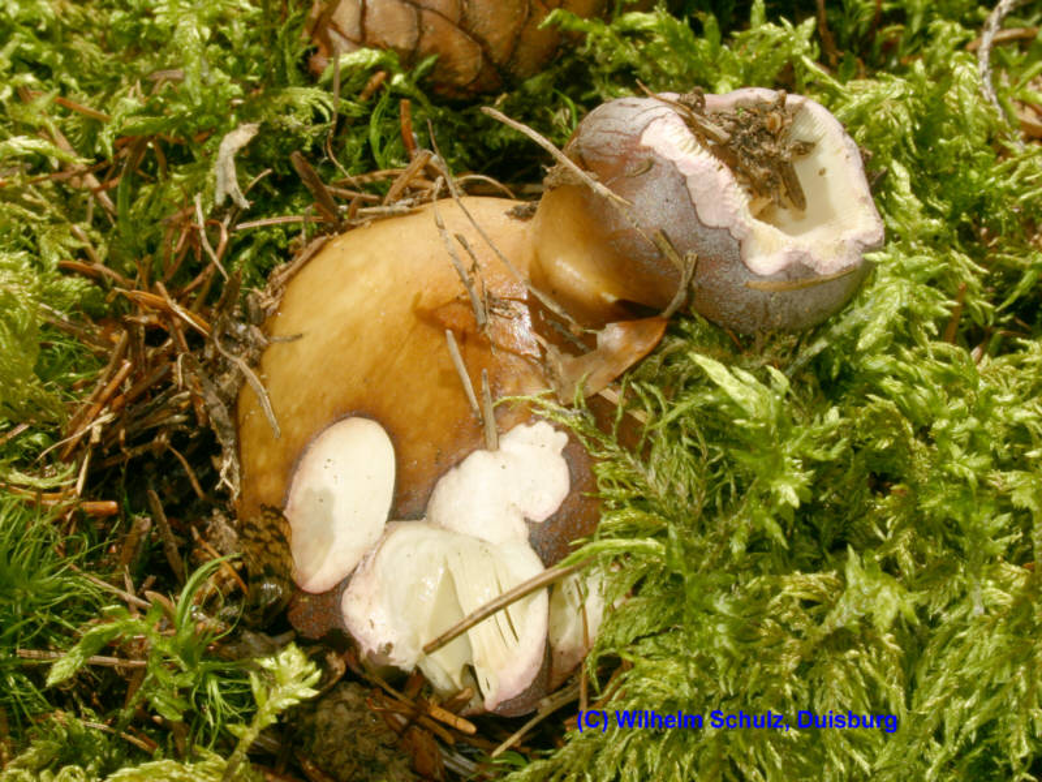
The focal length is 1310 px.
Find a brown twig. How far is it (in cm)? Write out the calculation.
Pixel: (89, 661)
Edge pixels: (14, 653), (147, 664)
Apparent span = √((147 - 14)² + (664 - 653)²) = 133 px
Physical span ≈ 2.0 cm
Distance = focal length · physical span / apparent span = 1310 · 2.0 / 133 = 19.7 cm
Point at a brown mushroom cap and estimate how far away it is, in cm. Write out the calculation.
Pixel: (403, 360)
Edge pixels: (244, 389), (535, 347)
Apparent span = √((535 - 244)² + (389 - 347)²) = 294 px
Physical span ≈ 4.4 cm
Distance = focal length · physical span / apparent span = 1310 · 4.4 / 294 = 19.6 cm
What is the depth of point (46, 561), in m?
0.20
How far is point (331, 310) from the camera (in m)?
0.20
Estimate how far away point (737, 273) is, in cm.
17.6
